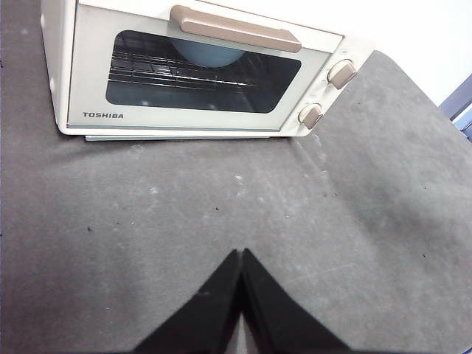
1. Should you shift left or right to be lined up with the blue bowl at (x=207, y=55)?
left
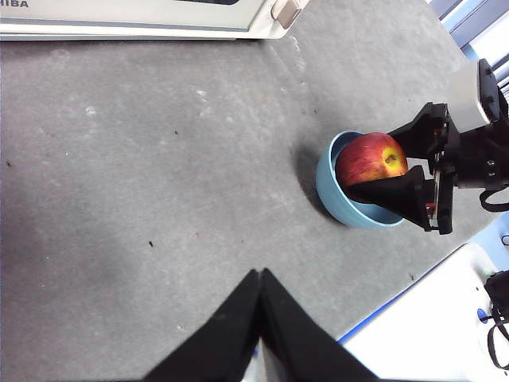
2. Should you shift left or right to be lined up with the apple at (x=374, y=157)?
right
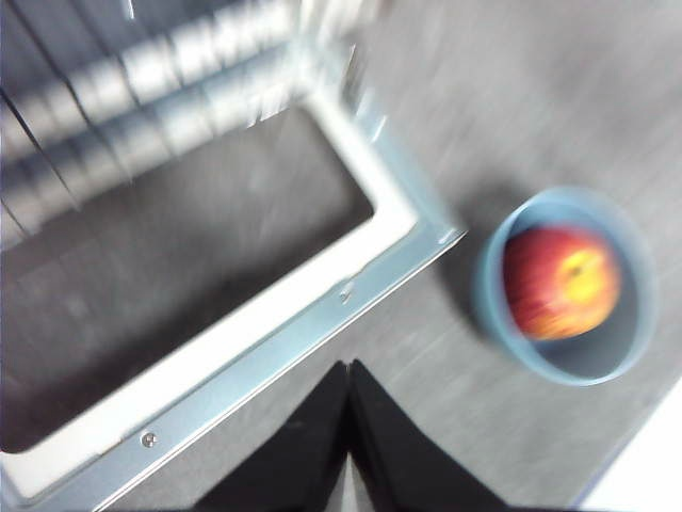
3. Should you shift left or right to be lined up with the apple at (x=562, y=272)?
right
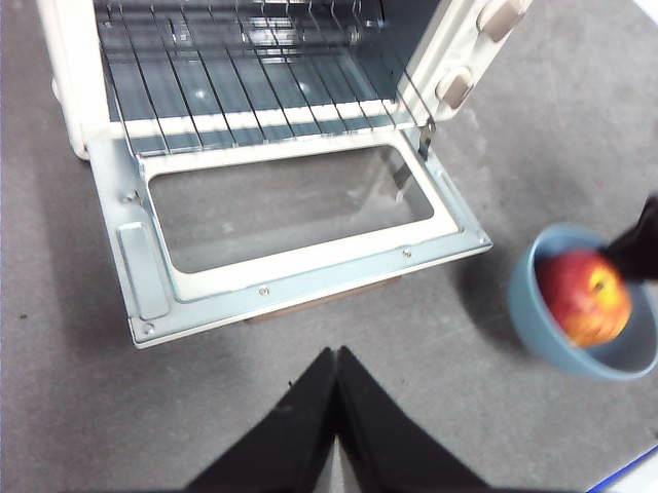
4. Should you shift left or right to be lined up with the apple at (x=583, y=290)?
right
